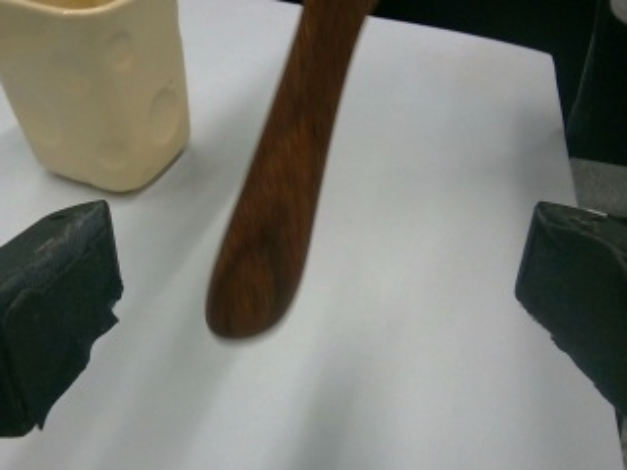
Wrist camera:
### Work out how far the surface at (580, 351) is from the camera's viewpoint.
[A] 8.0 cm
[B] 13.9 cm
[A]

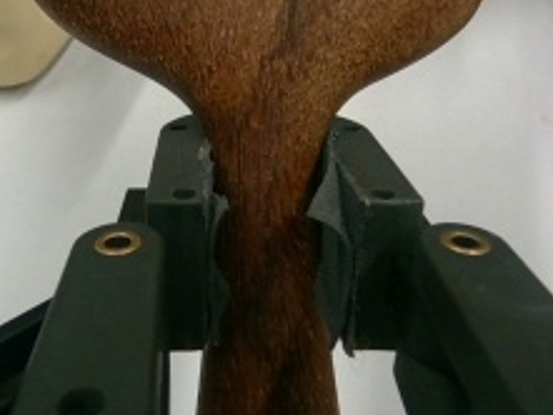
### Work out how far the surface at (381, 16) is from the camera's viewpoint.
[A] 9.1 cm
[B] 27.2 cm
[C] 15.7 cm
[A]

